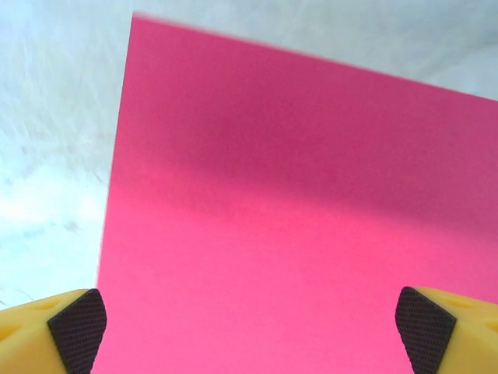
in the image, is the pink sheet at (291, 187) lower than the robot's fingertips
No.

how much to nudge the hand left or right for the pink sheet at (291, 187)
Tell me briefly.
Roughly 1.8 cm to the right for the pink sheet.

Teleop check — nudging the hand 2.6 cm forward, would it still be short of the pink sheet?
Yes

